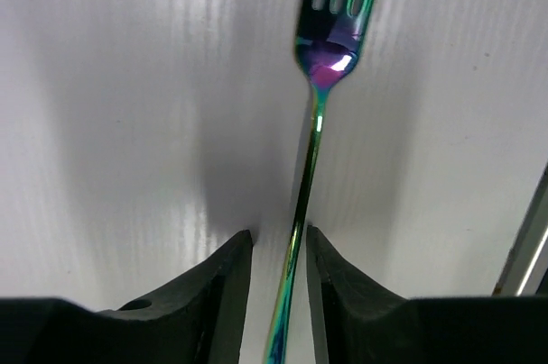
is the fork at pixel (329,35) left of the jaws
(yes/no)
no
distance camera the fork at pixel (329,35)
It's 11 centimetres away.
